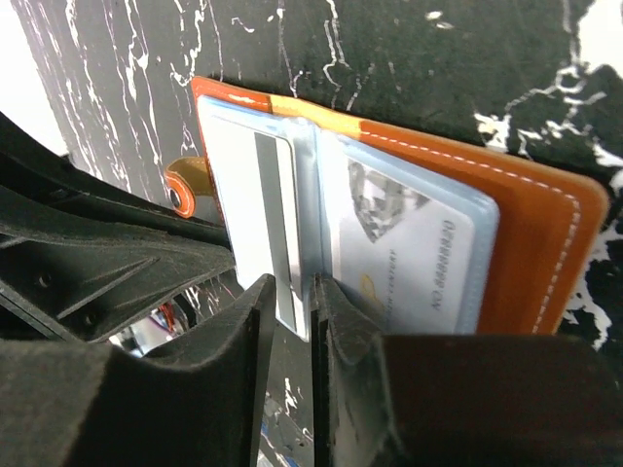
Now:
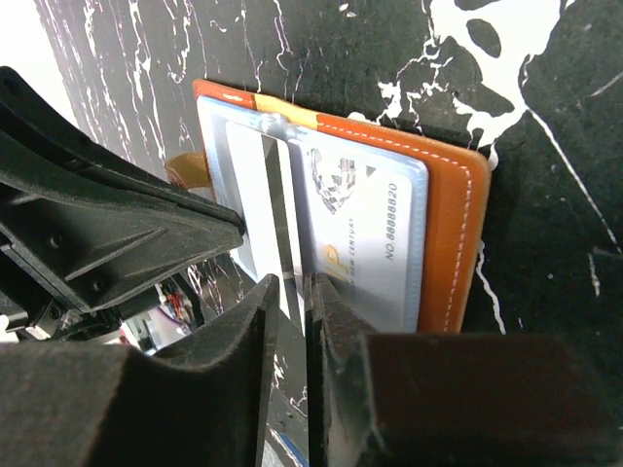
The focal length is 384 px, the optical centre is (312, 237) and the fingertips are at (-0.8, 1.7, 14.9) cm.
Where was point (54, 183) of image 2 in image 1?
[41, 224]
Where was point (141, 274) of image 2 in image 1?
[134, 304]
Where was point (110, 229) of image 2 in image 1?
[100, 262]
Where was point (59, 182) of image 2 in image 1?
[47, 222]
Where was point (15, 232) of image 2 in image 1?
[2, 276]
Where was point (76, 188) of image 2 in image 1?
[65, 226]
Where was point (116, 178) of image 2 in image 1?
[105, 206]
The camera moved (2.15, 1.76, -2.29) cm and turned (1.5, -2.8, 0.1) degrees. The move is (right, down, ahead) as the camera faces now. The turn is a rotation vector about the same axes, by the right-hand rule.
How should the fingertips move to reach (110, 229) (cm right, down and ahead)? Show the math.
In image 1: (100, 262)
Lens distortion: small
With the camera's turn undone = (100, 262) rotated by (-1.5, 2.8, -0.1) degrees = (124, 272)
Shift in y = 272 - 229 = 43 px
Pixels from centre = 272 - 237 = 35 px
Depth = (focal length · move down - pixels from centre · move ahead) / shift = (384 · 1.76 - 35 · (-2.29)) / 43 = (675.84 - (-80.15)) / 43 = 755.99 / 43 = 17.6 cm
Right of the camera = (x - centre x) · depth / focal length = (110 - 312) · 17.6 / 384 = -9.3 cm
Down from the camera = (y - centre y) · depth / focal length = (229 - 237) · 17.6 / 384 = -0.4 cm
From the fingertips = (right, down, depth) - fingertips = (-9.3, -0.4, 17.6) - (-0.8, 1.7, 14.9) = (-8.5, -2.1, 2.7) cm
Would the fingertips close on that exact spot? no
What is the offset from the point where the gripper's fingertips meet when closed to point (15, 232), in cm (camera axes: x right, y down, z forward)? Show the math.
In image 1: (2, 276)
Lens distortion: small
With the camera's turn undone = (2, 276) rotated by (-1.5, 2.8, -0.1) degrees = (31, 285)
Shift in y = 285 - 232 = 53 px
Pixels from centre = 285 - 237 = 48 px
Depth = (focal length · move down - pixels from centre · move ahead) / shift = (384 · 1.76 - 48 · (-2.29)) / 53 = (675.84 - (-109.92)) / 53 = 785.76 / 53 = 14.8 cm
Right of the camera ≈ -11.6 cm
Down from the camera ≈ -0.2 cm
From the fingertips = (right, down, depth) - fingertips = (-11.6, -0.2, 14.8) - (-0.8, 1.7, 14.9) = (-10.8, -1.9, -0.1) cm
Would the fingertips close on that exact spot? no
